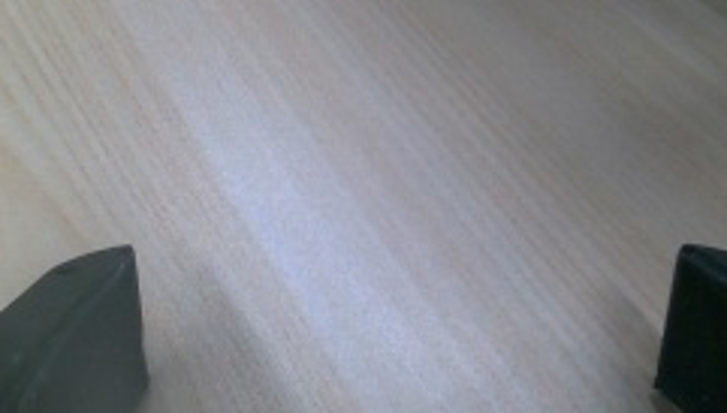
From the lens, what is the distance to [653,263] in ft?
0.367

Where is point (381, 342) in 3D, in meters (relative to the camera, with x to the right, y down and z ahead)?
(0.003, 0.022, 0.104)

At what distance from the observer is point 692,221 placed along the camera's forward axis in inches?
4.58

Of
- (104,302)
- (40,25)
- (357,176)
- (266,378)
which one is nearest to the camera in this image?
(104,302)

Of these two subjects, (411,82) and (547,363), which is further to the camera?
(411,82)

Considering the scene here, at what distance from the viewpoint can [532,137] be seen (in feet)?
0.412

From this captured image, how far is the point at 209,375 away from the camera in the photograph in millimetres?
101

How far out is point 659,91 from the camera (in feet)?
0.431

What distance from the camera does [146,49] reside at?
0.452 ft

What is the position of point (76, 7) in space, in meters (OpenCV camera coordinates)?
(-0.063, -0.044, 0.145)

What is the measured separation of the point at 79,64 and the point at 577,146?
10.1cm

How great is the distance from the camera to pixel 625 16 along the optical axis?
0.467ft

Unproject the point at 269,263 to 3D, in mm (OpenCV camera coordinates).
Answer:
(-16, 10, 111)

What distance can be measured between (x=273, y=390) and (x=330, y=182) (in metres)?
0.039

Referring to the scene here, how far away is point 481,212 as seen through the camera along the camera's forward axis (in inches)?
4.61

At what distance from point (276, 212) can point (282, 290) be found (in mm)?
15

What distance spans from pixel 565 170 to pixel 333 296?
0.049 m

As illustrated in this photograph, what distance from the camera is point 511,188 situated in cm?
12.0

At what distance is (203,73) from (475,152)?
0.057 meters

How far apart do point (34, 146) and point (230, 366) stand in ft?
0.199

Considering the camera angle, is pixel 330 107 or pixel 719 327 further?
pixel 330 107

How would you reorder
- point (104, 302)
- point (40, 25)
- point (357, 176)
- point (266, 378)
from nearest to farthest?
point (104, 302)
point (266, 378)
point (357, 176)
point (40, 25)

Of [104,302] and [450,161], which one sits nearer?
[104,302]
